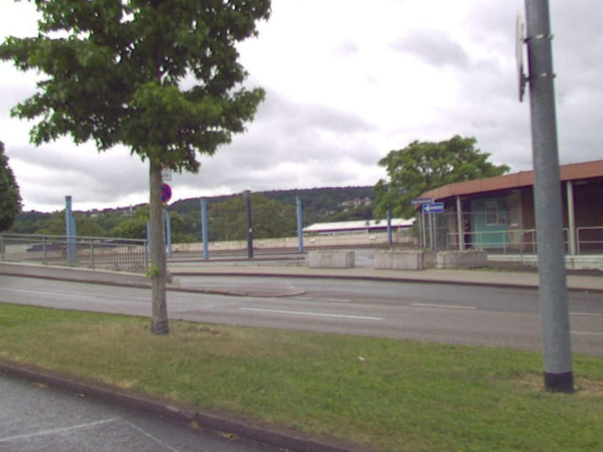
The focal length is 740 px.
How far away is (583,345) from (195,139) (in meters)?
6.27

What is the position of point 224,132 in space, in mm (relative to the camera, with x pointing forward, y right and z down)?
(8365, -876, -1040)

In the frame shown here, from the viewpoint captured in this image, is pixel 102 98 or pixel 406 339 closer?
pixel 102 98

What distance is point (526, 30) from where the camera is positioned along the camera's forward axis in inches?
228

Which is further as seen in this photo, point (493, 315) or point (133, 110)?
point (493, 315)

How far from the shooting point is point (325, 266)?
92.5 feet

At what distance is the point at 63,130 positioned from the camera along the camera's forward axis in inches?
350

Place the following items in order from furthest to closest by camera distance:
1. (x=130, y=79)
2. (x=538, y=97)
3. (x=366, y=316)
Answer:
(x=366, y=316) → (x=130, y=79) → (x=538, y=97)

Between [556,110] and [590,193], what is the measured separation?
2730 cm

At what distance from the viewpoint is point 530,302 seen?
58.5 ft

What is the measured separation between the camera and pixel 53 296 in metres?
17.5

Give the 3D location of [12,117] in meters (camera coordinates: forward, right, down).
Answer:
(8.10, -3.21, -1.18)

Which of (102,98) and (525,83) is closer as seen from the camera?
(525,83)

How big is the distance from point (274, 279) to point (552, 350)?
16.8 meters

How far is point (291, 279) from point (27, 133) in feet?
58.1

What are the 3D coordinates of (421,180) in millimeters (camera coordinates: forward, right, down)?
(58951, 9486, -3536)

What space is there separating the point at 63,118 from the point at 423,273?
18.5 meters

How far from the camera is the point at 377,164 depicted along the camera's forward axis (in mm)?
65892

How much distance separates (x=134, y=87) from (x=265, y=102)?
156 centimetres

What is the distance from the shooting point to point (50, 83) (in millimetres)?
9307

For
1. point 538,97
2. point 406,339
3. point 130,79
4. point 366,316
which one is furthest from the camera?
point 366,316

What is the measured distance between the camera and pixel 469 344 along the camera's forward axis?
10.7 m

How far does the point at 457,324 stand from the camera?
1312cm
